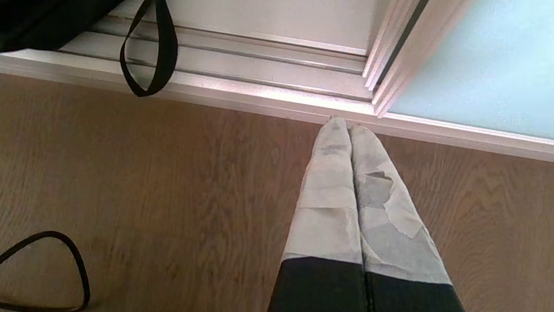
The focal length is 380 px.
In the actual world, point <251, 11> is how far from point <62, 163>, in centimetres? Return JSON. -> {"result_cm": 37.7}
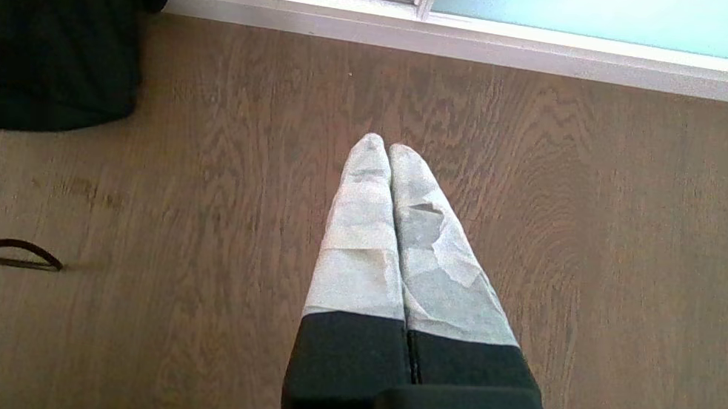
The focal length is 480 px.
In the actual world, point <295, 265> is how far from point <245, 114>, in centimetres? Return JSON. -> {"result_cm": 20.1}
